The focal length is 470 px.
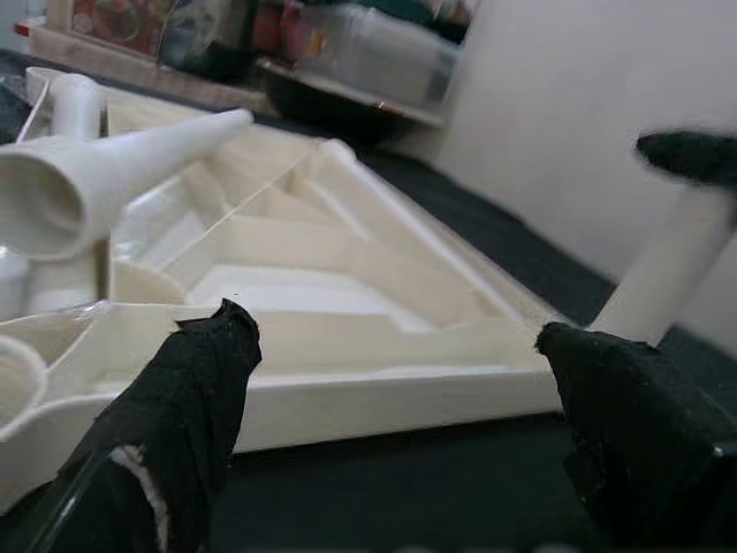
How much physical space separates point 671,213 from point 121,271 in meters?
0.294

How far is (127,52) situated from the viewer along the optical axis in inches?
39.21

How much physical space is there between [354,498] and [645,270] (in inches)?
8.56

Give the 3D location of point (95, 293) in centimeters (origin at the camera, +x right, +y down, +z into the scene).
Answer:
(-10.8, 0.7, 18.3)

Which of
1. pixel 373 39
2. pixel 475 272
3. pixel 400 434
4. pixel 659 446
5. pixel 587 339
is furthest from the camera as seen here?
pixel 373 39

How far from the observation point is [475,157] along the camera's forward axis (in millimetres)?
878

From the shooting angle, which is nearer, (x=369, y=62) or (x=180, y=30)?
(x=369, y=62)

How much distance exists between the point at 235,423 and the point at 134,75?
113.0 centimetres

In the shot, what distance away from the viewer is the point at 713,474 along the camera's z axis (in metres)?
0.059

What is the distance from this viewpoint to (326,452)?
187mm

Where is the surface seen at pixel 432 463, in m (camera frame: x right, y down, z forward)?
(0.027, 0.081, 0.201)

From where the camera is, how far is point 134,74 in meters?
0.997

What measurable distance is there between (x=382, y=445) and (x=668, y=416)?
0.492ft

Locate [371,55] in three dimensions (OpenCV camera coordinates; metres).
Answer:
(0.002, -0.394, 0.834)

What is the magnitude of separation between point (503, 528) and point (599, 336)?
5.09 inches

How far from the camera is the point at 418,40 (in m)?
0.849

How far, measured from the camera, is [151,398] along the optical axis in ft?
0.215

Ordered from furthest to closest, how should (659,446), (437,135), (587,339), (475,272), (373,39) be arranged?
(437,135), (373,39), (475,272), (587,339), (659,446)

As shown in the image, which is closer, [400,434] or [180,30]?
[400,434]

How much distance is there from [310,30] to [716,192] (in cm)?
87.0

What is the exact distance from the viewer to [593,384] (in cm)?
8.3

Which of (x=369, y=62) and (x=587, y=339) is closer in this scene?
(x=587, y=339)

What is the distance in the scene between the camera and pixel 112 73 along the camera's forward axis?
984mm
